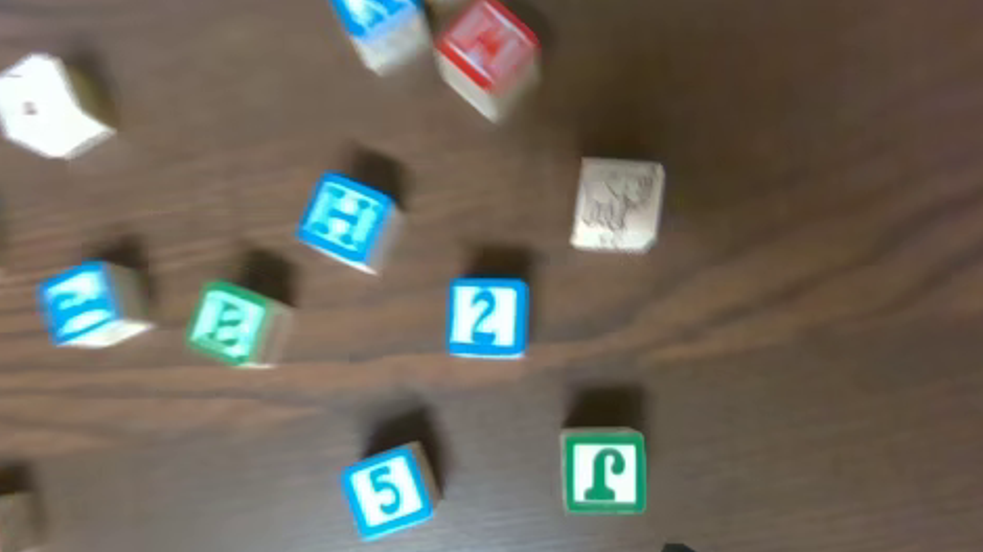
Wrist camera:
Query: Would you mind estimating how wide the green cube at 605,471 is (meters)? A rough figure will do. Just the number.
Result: 0.03
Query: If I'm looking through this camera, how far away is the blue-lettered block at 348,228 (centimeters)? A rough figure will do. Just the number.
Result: 28
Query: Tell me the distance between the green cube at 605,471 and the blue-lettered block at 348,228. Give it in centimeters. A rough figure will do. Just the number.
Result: 14
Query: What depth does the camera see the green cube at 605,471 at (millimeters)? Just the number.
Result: 256
